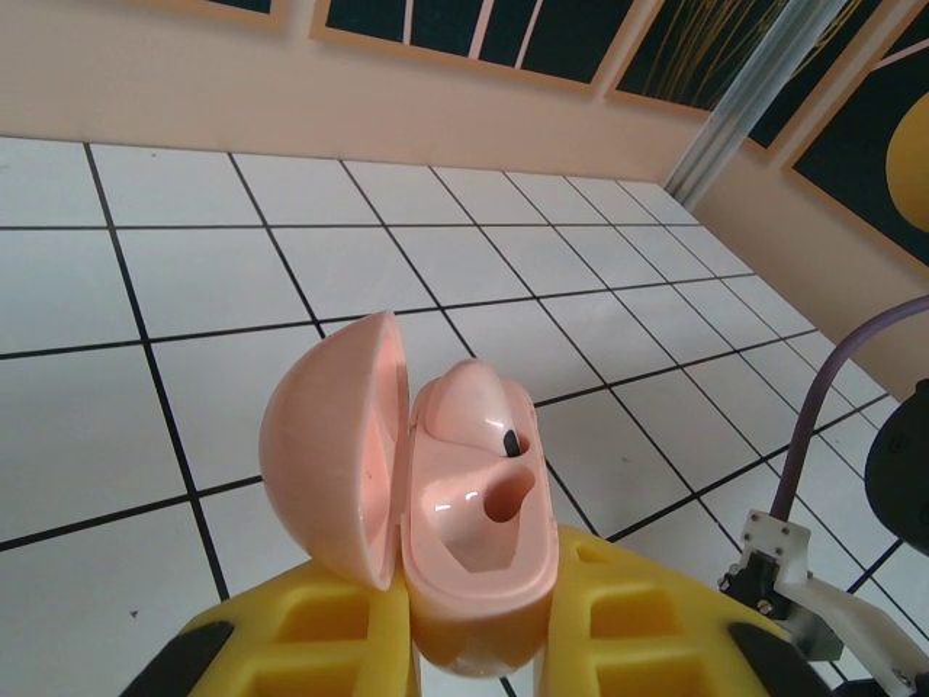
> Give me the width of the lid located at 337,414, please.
2.0 centimeters.
